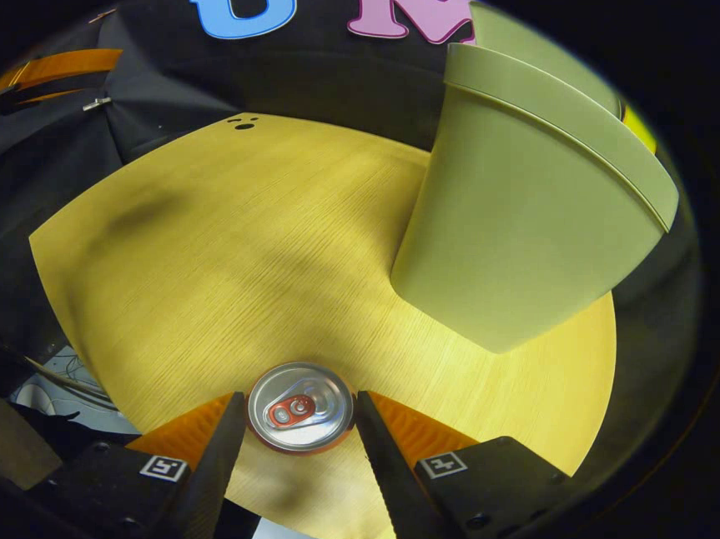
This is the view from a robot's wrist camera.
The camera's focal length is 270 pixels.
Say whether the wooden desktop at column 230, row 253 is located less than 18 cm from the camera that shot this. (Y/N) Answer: N
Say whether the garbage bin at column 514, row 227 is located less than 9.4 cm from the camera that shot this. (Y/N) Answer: N
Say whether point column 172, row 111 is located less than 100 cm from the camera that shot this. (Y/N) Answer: Y
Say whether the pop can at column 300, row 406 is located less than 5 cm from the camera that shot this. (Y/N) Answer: N
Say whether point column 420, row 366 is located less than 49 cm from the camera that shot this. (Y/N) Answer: Y
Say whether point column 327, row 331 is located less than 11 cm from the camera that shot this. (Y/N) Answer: N
